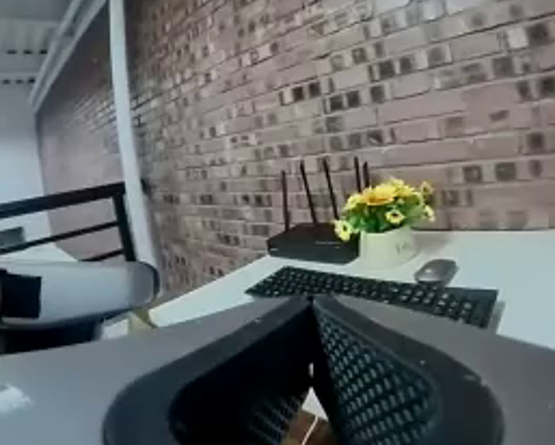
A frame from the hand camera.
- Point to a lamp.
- There isn't a lamp in this view.
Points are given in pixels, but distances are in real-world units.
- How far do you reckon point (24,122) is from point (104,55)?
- Approximately 354.4 cm
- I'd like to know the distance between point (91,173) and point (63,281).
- Approximately 307.9 cm
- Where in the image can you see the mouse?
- (435,273)
